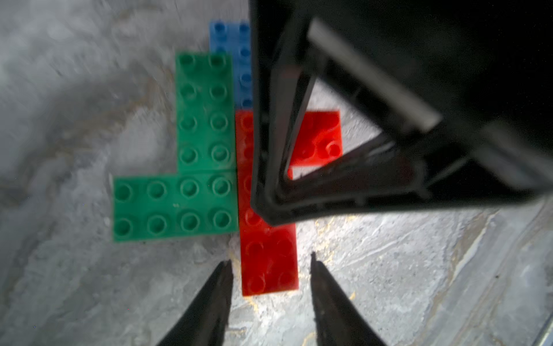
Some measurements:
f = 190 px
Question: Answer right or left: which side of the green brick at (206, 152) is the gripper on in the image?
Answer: right

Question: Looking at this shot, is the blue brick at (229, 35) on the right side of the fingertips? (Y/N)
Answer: N.

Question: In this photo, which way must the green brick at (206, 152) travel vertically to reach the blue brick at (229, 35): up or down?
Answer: up

